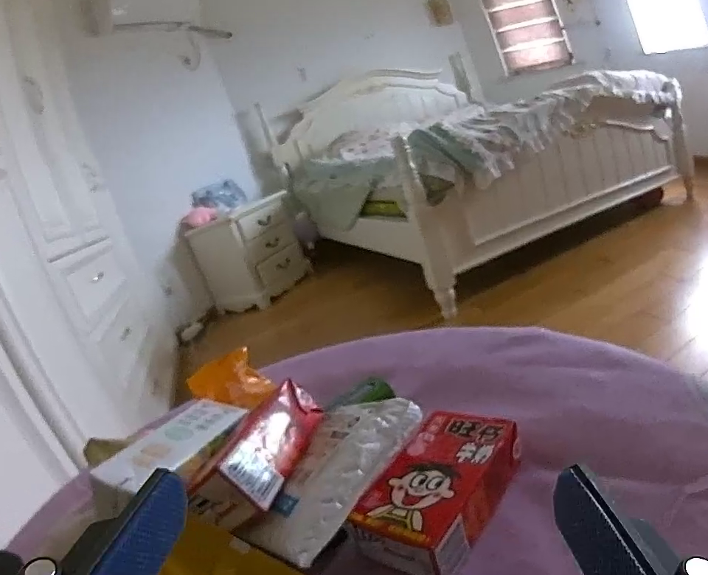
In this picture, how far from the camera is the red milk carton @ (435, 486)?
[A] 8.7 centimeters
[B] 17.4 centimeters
[B]
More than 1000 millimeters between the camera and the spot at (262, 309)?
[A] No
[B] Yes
[B]
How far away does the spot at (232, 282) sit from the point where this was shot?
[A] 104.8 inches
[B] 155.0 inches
[A]
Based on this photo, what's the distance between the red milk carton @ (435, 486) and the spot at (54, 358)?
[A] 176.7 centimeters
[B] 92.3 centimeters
[B]
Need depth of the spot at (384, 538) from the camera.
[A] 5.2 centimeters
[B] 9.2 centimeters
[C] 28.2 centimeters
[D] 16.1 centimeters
[D]
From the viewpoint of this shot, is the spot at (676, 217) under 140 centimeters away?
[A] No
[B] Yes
[A]
